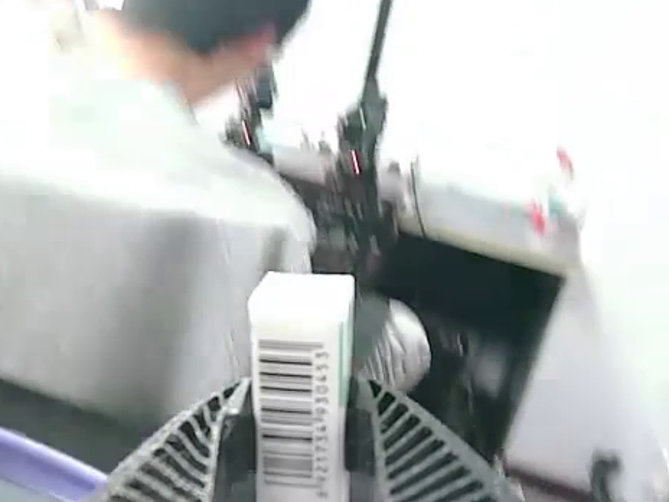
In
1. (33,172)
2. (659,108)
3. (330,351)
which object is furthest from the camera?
(659,108)

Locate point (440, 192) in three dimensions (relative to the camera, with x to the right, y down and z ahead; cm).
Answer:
(23.9, -13.2, 148.0)

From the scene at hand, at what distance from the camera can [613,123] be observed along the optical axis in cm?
141.7

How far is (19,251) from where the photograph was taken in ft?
1.699

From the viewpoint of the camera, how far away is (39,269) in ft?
1.699

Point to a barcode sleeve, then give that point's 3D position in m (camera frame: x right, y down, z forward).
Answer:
(303, 424), at (-0.006, 0.034, 0.125)

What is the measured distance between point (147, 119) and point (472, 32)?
1.067 meters

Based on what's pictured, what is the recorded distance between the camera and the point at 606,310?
1.533 m

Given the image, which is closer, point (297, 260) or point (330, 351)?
point (330, 351)

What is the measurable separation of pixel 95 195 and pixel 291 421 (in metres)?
0.418

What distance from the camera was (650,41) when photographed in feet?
4.448

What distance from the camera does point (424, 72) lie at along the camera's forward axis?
1523 mm

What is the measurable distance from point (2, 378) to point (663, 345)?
128.6cm

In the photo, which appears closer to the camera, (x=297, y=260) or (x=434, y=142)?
(x=297, y=260)

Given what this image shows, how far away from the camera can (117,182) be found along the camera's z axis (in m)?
0.522

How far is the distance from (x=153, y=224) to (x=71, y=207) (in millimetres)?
65

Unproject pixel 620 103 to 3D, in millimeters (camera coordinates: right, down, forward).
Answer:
(607, -313, 1403)

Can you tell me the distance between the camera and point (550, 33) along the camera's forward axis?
1.416 metres
